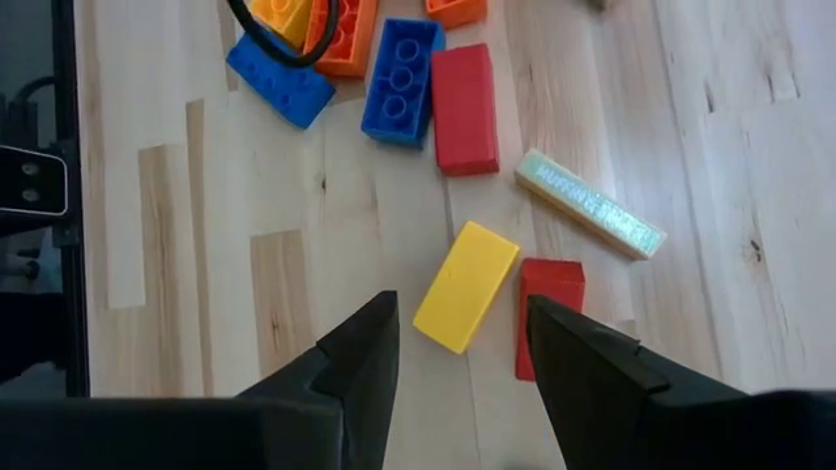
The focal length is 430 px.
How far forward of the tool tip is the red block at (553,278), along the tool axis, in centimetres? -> about 9.1 centimetres
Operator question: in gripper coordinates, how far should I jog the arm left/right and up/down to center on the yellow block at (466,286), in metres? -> right 0.010 metres, then down 0.038 metres
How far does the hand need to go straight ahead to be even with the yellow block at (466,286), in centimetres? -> about 8.8 centimetres
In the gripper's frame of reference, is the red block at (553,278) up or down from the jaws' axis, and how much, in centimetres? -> down 3.6 centimetres
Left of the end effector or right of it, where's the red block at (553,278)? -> right
